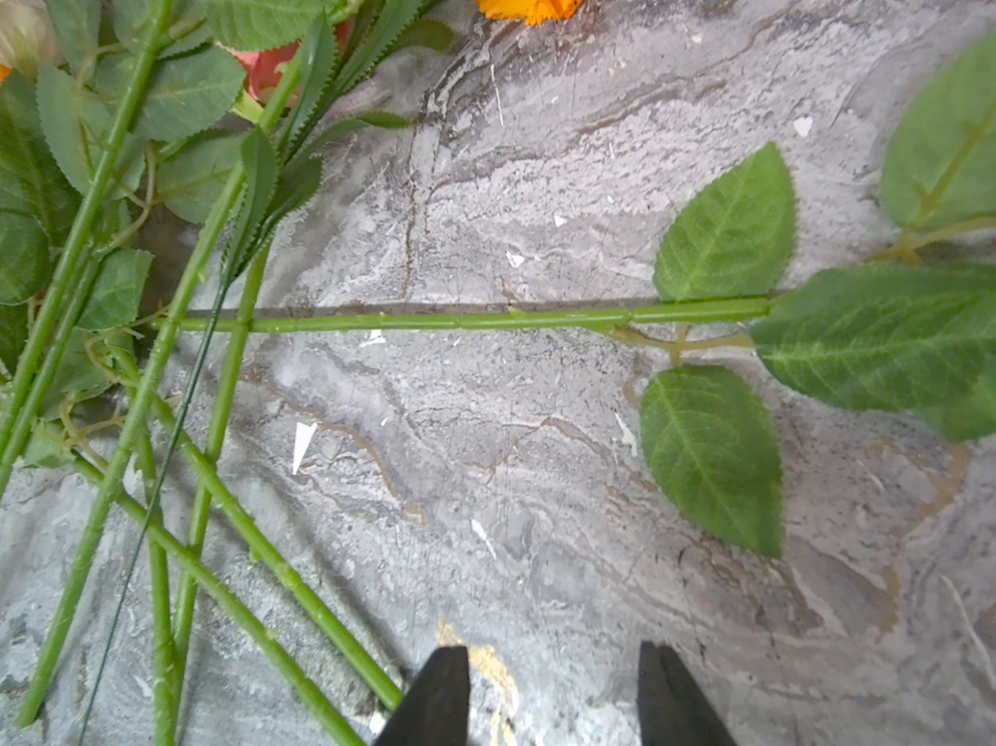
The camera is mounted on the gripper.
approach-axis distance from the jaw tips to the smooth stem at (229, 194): 0.120 metres
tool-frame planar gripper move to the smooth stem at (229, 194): Left by 0.113 metres, up by 0.062 metres
